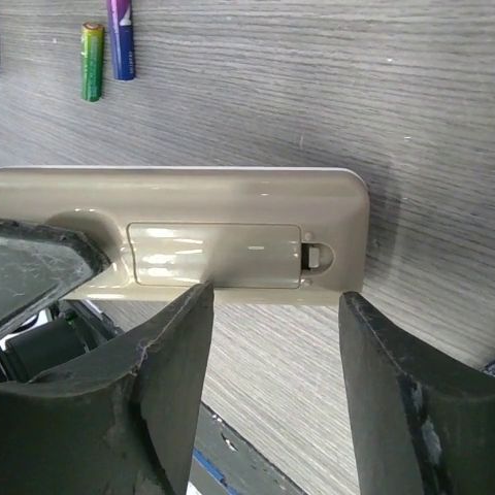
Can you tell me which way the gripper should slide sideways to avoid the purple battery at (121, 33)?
Right
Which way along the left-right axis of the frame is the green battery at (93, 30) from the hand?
Left
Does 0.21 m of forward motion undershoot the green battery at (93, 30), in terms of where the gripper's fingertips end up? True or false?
False
